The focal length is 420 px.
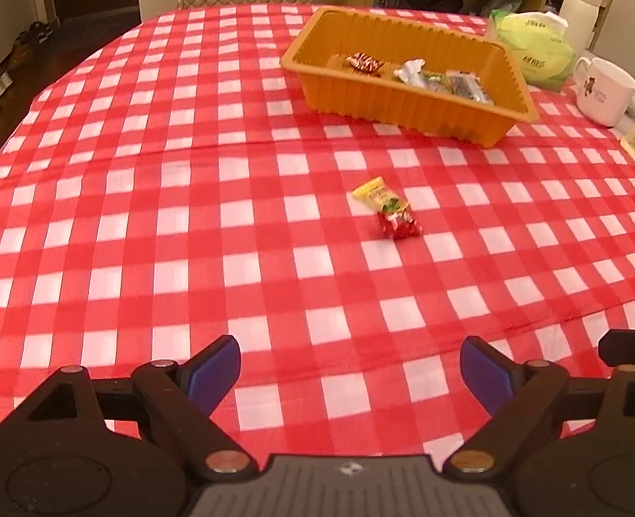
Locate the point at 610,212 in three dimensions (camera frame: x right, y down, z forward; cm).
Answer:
(33.0, -5.0, 38.5)

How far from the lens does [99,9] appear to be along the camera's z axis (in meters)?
2.415

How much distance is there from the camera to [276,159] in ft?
1.262

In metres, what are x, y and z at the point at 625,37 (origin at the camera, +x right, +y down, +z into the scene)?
(1.051, -0.759, 0.992)

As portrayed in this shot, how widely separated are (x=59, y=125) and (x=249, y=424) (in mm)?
412

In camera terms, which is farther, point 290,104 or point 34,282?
point 290,104

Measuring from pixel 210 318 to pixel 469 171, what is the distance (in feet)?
0.940

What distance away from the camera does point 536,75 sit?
1.719 feet

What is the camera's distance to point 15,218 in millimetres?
324

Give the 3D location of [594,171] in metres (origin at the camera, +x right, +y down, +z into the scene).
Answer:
(0.339, -0.105, 0.423)

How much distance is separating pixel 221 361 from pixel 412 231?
245mm

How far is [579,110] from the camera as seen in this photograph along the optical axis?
0.518 metres

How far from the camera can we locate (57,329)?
0.267 m

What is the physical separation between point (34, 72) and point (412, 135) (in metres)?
2.602

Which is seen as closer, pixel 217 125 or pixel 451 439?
pixel 451 439

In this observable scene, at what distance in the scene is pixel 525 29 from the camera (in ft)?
1.630

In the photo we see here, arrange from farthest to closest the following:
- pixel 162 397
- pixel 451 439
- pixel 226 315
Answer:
1. pixel 226 315
2. pixel 451 439
3. pixel 162 397

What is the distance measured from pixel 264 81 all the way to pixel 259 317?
12.58 inches

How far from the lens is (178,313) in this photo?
0.939 feet

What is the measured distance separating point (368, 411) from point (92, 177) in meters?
0.320

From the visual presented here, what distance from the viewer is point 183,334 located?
27.6 centimetres

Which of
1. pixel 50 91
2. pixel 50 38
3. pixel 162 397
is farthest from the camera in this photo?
pixel 50 38

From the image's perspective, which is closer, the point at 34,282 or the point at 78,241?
the point at 34,282
